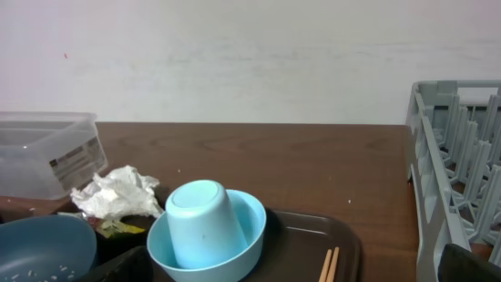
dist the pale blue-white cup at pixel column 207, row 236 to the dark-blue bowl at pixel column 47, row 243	224 mm.
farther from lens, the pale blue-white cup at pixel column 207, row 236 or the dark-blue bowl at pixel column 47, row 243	The dark-blue bowl.
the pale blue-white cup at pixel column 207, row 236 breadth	60 mm.
